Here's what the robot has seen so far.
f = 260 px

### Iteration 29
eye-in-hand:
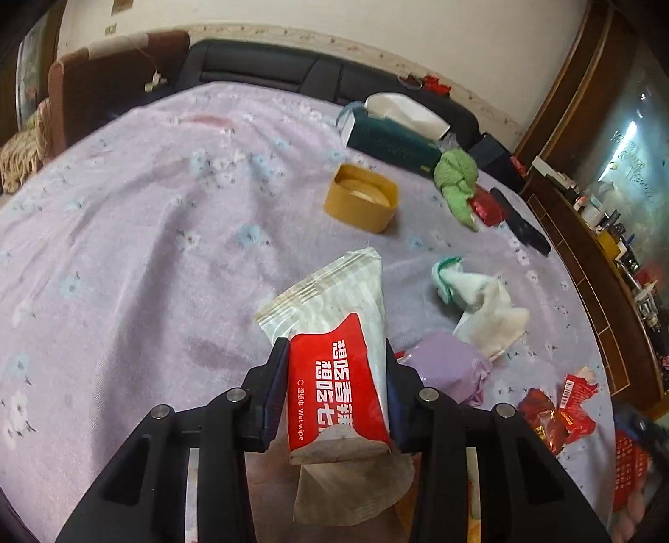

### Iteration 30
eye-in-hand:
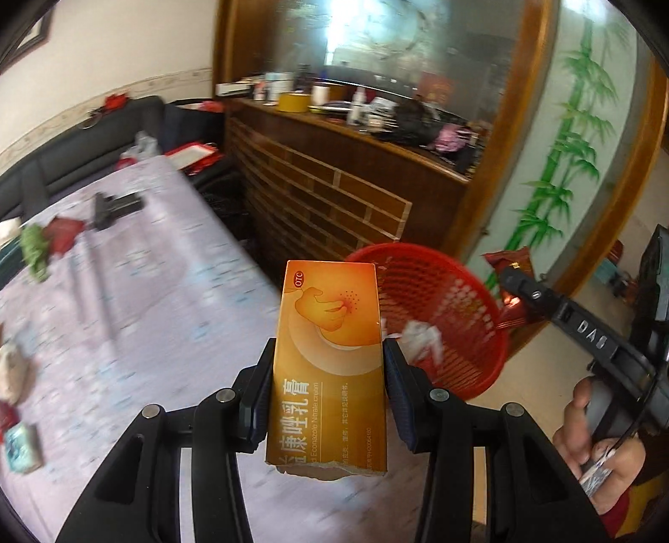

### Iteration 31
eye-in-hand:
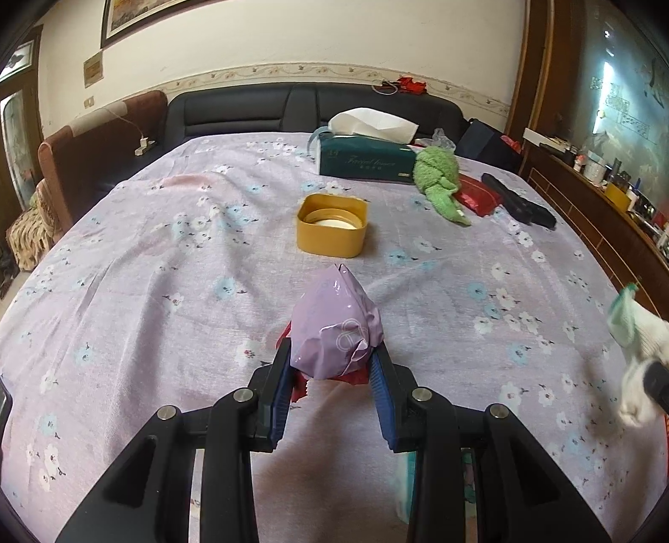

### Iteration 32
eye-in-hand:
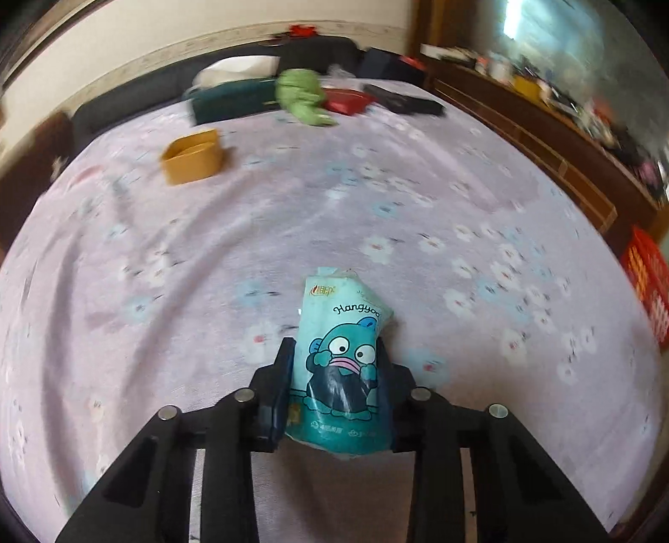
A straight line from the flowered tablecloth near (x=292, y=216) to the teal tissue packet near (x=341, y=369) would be 13 centimeters long.
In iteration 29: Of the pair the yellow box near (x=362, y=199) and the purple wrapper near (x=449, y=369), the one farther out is the yellow box.
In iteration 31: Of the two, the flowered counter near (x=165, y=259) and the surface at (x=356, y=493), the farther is the flowered counter near (x=165, y=259).
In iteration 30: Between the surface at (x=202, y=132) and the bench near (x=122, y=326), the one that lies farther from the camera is the surface at (x=202, y=132).
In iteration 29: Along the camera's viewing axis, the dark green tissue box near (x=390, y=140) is 33 centimeters out.
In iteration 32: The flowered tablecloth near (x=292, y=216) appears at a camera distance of 19 centimeters.
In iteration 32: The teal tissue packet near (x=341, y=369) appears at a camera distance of 9 centimeters.
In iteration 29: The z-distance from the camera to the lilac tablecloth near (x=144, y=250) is 14 centimeters.
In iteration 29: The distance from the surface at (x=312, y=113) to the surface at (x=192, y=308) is 42 centimeters.
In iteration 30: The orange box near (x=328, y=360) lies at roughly 10 centimeters from the camera.
